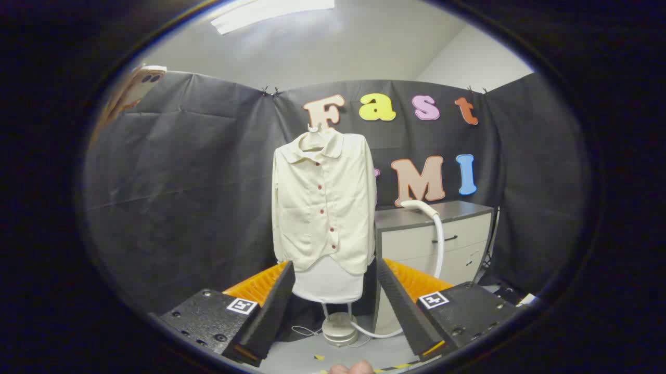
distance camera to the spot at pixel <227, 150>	679 mm
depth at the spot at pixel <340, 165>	645 mm
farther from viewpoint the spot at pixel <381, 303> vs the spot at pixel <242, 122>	the spot at pixel <242, 122>
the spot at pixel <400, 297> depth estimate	84 mm
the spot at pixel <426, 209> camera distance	639 mm
